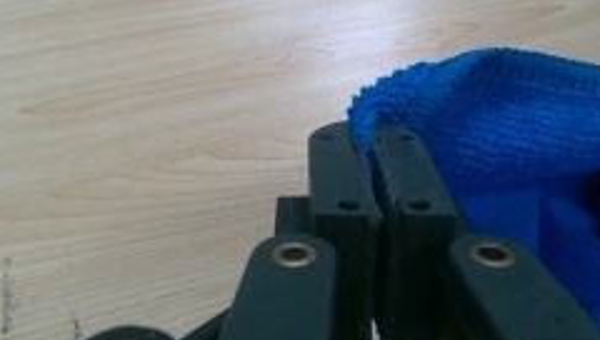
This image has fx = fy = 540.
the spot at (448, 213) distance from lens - 77 millimeters
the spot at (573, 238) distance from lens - 180 millimeters
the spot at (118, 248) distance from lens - 201 millimeters
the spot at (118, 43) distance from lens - 285 millimeters
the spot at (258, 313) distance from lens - 62 millimeters
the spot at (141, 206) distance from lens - 214 millimeters
